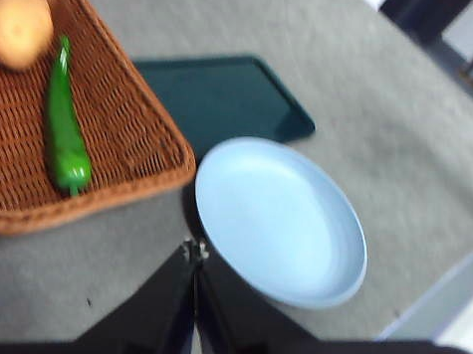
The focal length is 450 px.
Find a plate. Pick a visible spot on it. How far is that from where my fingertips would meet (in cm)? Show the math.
Where the fingertips would meet: pixel (195, 254), depth ≈ 13.3 cm
Plate: pixel (278, 218), depth ≈ 48.7 cm
Forward = object depth - fingertip depth = 48.7 - 13.3 = 35.4 cm
Right of the fingertips ≈ 8.9 cm
Down from the fingertips ≈ 3.2 cm
Straight-line distance = √(forward² + right² + down²) = √(35.4² + 8.9² + 3.2²) = 36.6 cm
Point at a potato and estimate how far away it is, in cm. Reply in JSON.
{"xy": [16, 26], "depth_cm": 41.5}
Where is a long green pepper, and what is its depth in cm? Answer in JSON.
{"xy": [70, 163], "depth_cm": 36.3}
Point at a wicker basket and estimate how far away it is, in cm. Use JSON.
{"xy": [5, 195], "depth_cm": 36.2}
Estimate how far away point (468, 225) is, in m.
0.636
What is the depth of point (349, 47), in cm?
84.6
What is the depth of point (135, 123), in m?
0.434
